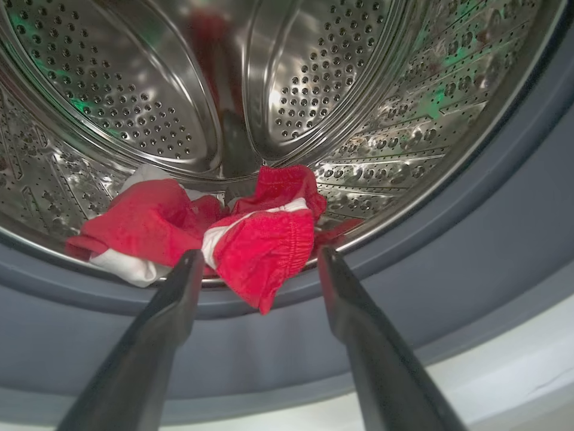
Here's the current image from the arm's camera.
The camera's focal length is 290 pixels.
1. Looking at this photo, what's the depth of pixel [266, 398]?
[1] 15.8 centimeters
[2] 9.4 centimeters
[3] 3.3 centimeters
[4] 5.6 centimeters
[1] 15.8 centimeters
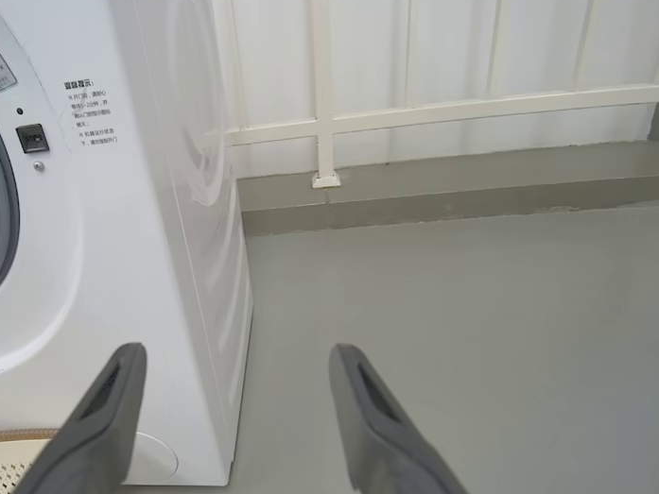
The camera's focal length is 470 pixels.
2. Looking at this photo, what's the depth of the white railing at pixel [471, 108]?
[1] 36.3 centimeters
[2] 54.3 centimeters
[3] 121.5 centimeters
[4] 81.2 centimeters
[3] 121.5 centimeters
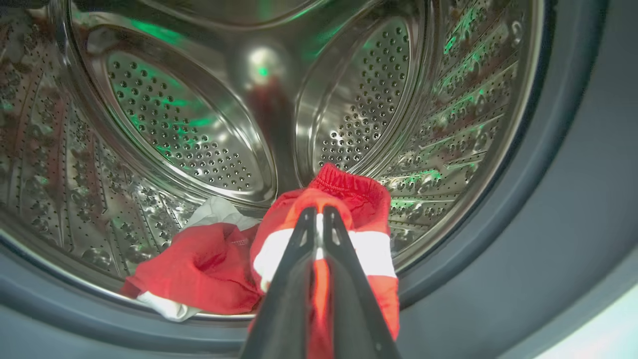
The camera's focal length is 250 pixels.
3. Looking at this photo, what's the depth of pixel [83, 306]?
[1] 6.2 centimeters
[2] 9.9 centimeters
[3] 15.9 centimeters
[3] 15.9 centimeters
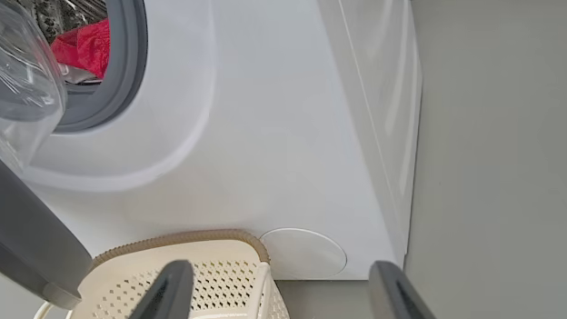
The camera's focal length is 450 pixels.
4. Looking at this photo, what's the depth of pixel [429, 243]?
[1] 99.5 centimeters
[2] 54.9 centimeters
[2] 54.9 centimeters
